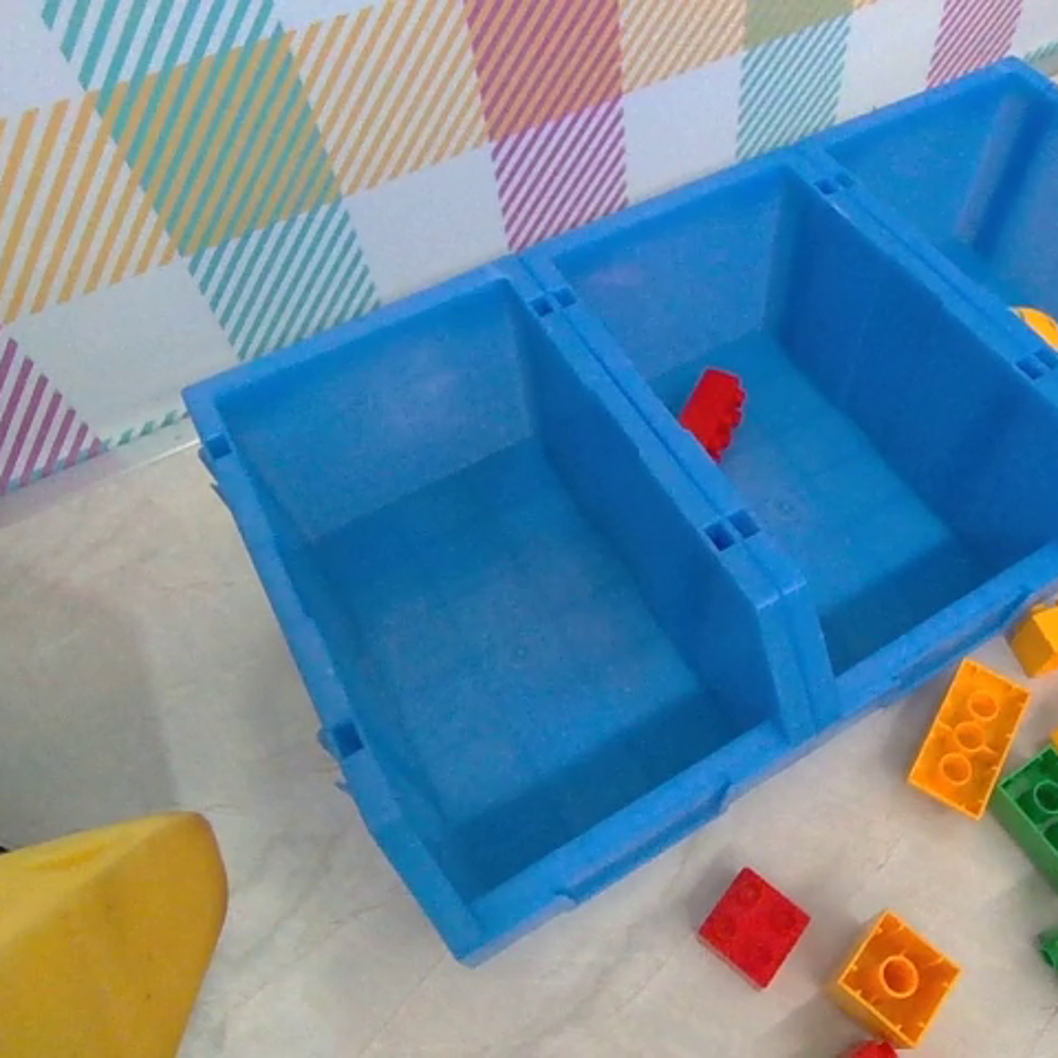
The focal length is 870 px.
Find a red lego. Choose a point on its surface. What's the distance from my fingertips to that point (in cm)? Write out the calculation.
Where the fingertips would meet: at (654, 859), depth: about 9.3 cm
Red lego: at (754, 926), depth: about 32.8 cm
Ahead = object depth - fingertip depth = 32.8 - 9.3 = 23.5 cm
Right of the fingertips: about 4.0 cm
Down from the fingertips: about 11.5 cm
Straight-line distance = sqrt(ahead^2 + right^2 + down^2) = sqrt(23.5^2 + 4.0^2 + 11.5^2) = 26.5 cm
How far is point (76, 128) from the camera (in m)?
0.370
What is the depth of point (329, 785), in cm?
37.4
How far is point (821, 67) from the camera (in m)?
0.579
